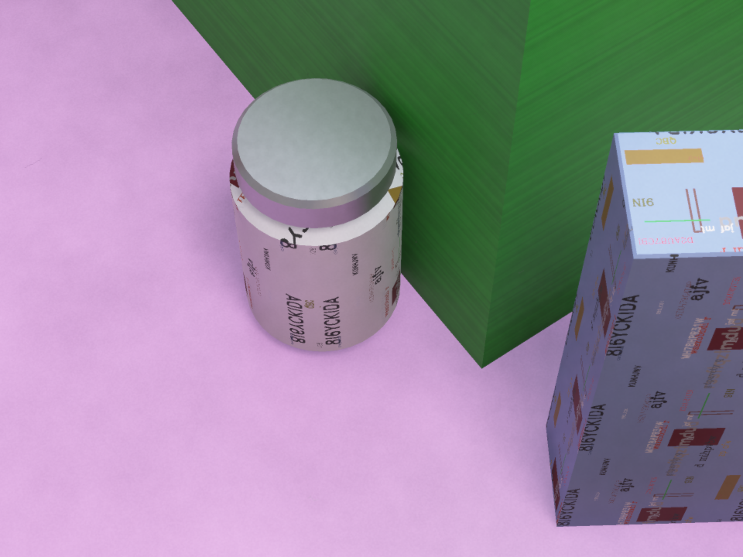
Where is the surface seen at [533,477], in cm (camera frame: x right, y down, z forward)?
(5.9, 7.2, 50.1)

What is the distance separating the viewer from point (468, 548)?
19.15 inches

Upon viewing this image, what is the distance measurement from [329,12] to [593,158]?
0.345ft

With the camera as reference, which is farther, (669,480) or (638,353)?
(669,480)

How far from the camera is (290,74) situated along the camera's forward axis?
21.31 inches

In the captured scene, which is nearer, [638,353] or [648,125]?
[638,353]

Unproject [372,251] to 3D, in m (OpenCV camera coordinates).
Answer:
(0.000, -0.010, 0.477)

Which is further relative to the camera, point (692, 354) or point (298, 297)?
point (298, 297)

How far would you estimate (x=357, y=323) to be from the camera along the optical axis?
0.511 metres

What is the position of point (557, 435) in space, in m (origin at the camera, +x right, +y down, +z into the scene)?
(0.065, 0.055, 0.481)

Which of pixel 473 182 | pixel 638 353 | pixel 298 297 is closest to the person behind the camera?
pixel 638 353

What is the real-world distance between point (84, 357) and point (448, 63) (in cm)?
19.9

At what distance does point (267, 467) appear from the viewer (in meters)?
0.503

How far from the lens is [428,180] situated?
0.476 metres

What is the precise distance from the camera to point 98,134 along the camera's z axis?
23.08 inches

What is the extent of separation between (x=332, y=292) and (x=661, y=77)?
5.34 inches

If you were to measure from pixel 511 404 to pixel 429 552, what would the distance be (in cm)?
6.6

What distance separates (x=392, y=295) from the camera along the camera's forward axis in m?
0.520

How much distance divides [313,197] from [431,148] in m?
0.044

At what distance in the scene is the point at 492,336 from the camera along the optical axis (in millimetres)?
508

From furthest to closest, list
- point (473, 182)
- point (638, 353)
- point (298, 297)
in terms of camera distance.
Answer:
point (298, 297) → point (473, 182) → point (638, 353)

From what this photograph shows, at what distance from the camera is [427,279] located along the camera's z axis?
20.72 inches
